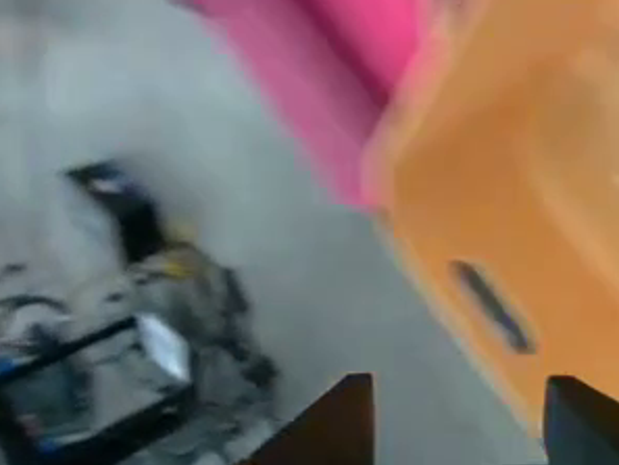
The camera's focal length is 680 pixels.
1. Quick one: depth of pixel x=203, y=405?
Close to 3.248 meters.
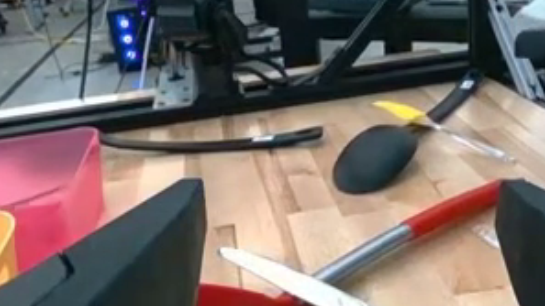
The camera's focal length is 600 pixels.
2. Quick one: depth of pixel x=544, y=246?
Close to 0.089 meters.
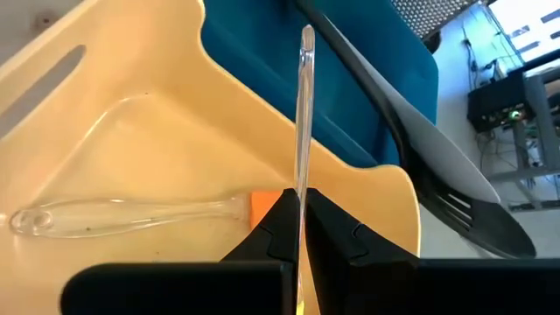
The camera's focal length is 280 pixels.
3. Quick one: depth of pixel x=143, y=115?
Close to 0.177 meters.
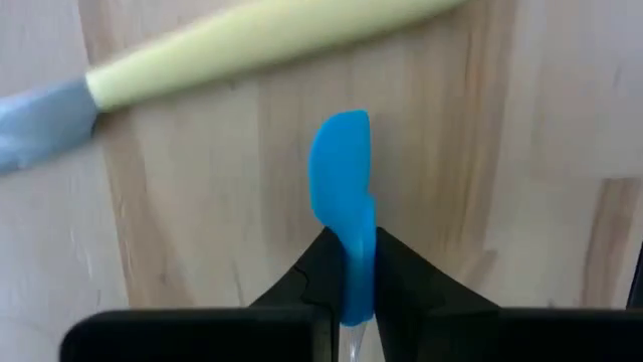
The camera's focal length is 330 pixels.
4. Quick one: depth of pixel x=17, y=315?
Close to 0.101 meters.
